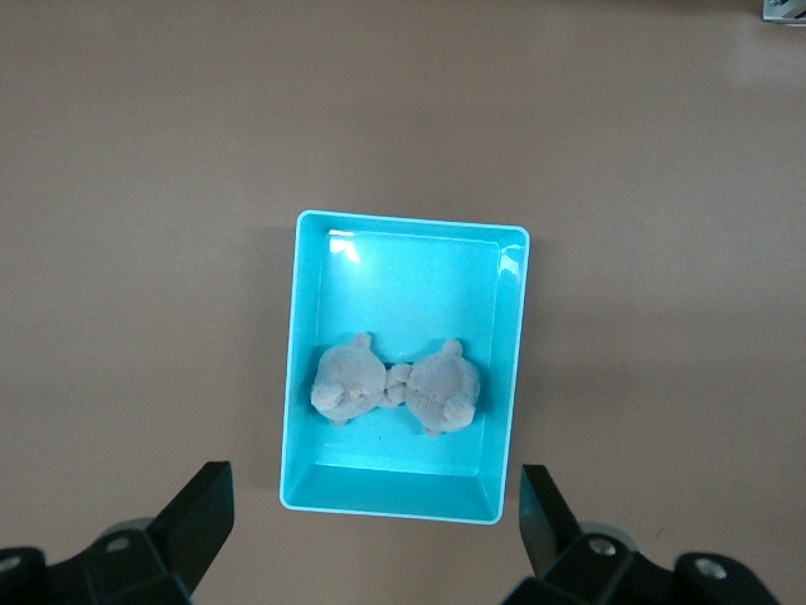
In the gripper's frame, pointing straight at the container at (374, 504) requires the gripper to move down.
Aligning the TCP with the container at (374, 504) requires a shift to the left.
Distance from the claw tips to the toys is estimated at 42.0 cm.
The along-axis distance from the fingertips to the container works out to 36.4 cm.
